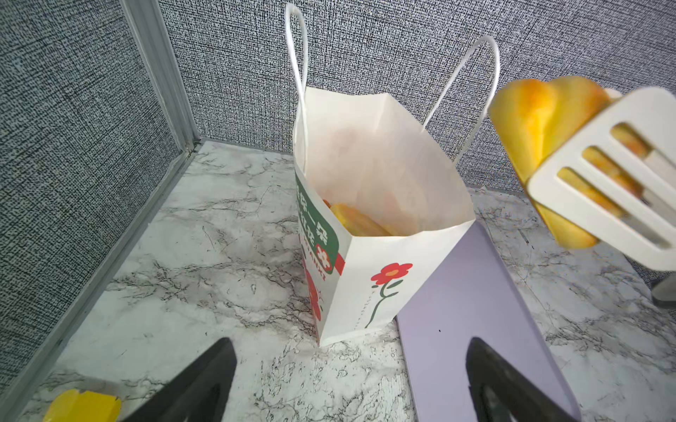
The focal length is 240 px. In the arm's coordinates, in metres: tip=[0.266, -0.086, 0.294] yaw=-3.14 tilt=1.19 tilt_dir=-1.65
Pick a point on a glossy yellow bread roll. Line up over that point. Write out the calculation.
Glossy yellow bread roll: at (530, 120)
Where the gripper would land: (301, 406)
Offset right in the image ≈ 0.075 m
Offset up in the image ≈ 0.081 m
Image right, in the arm's axes = (cos(yaw), sin(yaw)) = (cos(-3.14), sin(-3.14)) = (-1.000, -0.002)
Image up, in the arm's axes = (-sin(yaw), cos(yaw)) = (0.002, -1.000)
Move = offset right · image right + offset up · image up = 0.075 · (-1.000, -0.002) + 0.081 · (0.002, -1.000) = (-0.075, -0.081) m
Target = tip + move = (0.266, -0.086) + (-0.075, -0.081) = (0.191, -0.167) m
Distance to move = √((-0.075)² + (-0.081)²) = 0.110 m
Lined up to begin with (within 0.02 m)? 0.110 ≥ 0.02, so no
